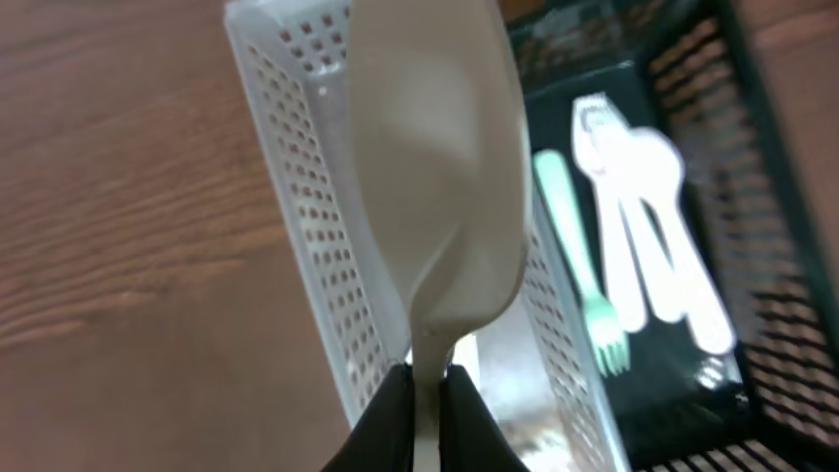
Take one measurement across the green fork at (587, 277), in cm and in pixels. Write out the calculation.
Actual span ≈ 15.9 cm
Edges: (547, 151), (619, 373)
Apparent span = √((619 - 547)² + (373 - 151)²) = 233 px
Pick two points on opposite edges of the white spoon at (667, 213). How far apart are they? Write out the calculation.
Actual span ≈ 15.7 cm
Edges: (642, 128), (709, 353)
Apparent span = √((709 - 642)² + (353 - 128)²) = 235 px
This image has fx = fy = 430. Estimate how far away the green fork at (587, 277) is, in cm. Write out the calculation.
Distance = focal length × actual span / apparent span = 430 × 15.9 / 233 = 29.3 cm
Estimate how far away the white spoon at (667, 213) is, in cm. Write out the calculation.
Distance = focal length × actual span / apparent span = 430 × 15.7 / 235 = 28.7 cm
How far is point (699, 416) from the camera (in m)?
0.288
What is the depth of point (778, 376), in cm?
25.8
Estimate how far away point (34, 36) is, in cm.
32.2
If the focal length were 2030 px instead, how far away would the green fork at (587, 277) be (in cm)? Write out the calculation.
Distance = focal length × actual span / apparent span = 2030 × 15.9 / 233 = 138.5 cm
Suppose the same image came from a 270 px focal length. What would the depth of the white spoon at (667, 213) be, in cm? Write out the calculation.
Distance = focal length × actual span / apparent span = 270 × 15.7 / 235 = 18.0 cm
